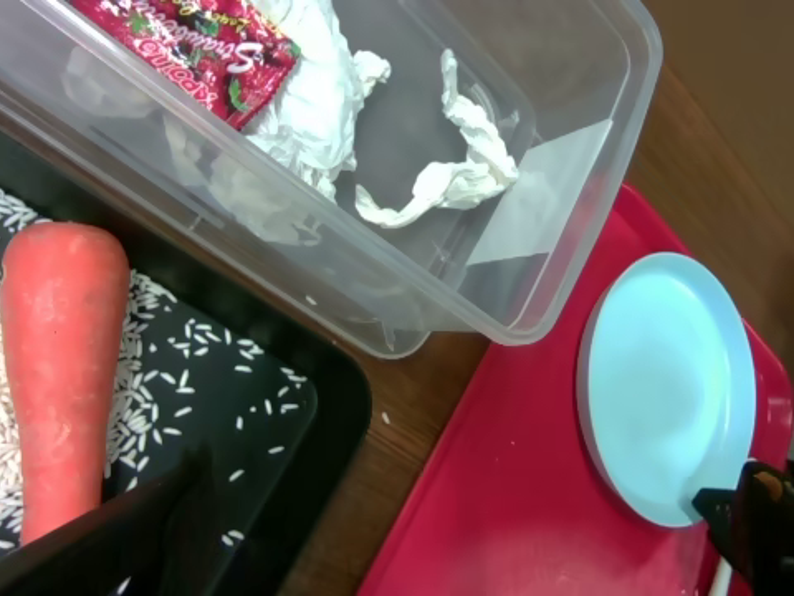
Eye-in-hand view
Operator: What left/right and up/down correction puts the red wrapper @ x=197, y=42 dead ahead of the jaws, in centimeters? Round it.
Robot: Left by 11 centimetres; up by 7 centimetres.
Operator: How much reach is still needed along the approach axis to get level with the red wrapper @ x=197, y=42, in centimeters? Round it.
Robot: Around 17 centimetres.
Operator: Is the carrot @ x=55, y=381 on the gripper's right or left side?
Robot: Left.
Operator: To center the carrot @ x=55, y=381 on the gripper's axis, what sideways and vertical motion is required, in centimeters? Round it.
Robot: Left by 14 centimetres; down by 3 centimetres.
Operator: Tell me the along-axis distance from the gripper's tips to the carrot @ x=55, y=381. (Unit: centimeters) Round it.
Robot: Around 7 centimetres.
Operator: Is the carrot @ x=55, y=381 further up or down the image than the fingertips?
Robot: Up.
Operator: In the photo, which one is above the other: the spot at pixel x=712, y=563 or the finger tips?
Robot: The finger tips.
